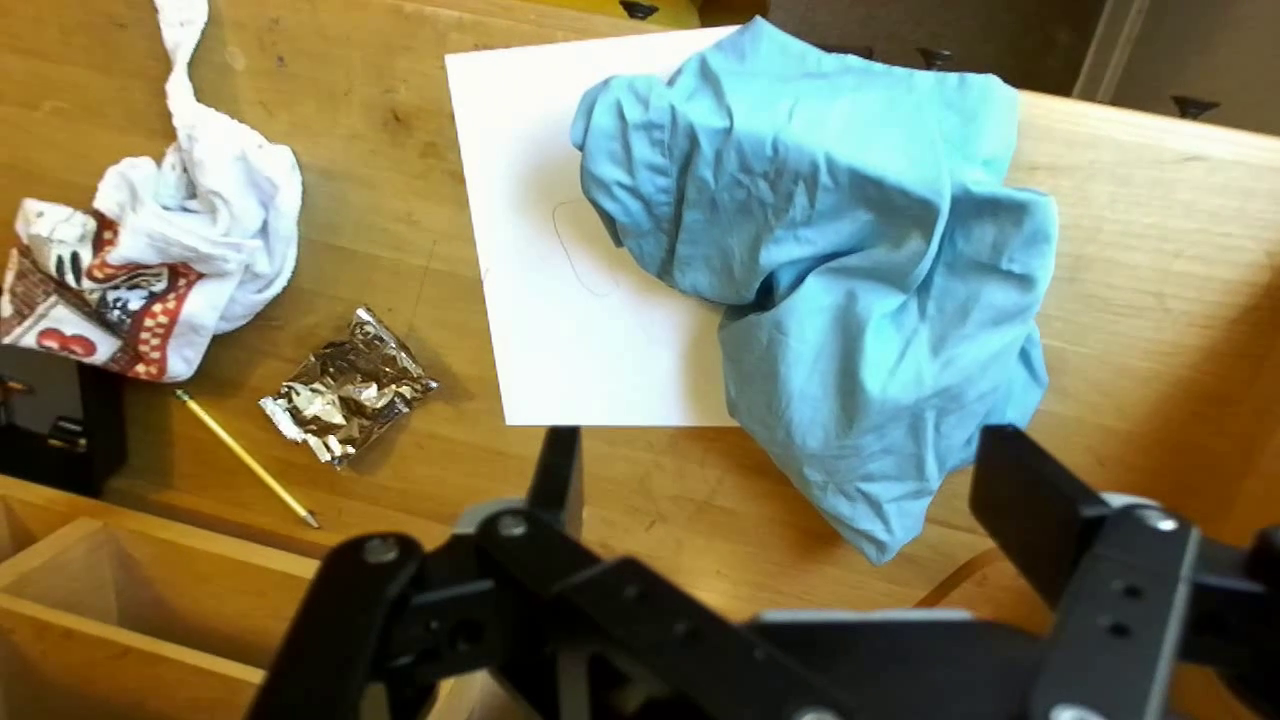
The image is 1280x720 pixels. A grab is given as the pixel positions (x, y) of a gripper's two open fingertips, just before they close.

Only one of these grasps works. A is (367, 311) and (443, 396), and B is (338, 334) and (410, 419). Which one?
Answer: B

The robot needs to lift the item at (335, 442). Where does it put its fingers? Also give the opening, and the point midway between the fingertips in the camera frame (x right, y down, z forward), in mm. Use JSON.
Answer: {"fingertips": [[345, 377], [400, 430]], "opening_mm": 63, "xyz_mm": [-228, 32, 617]}

